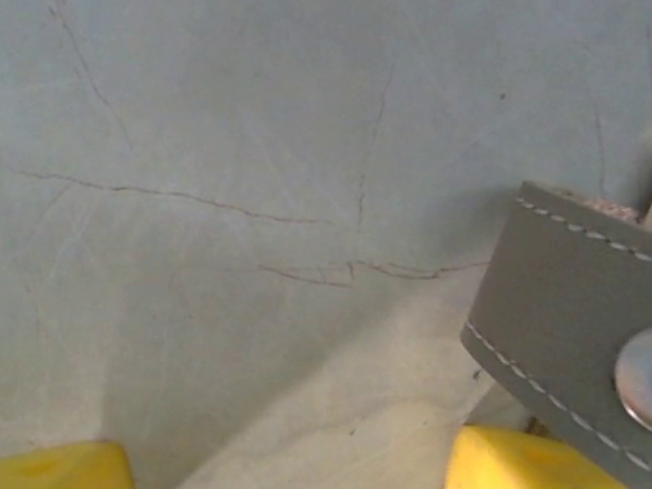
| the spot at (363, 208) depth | 80 millimetres |
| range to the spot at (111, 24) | 71 millimetres |
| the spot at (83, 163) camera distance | 75 millimetres |
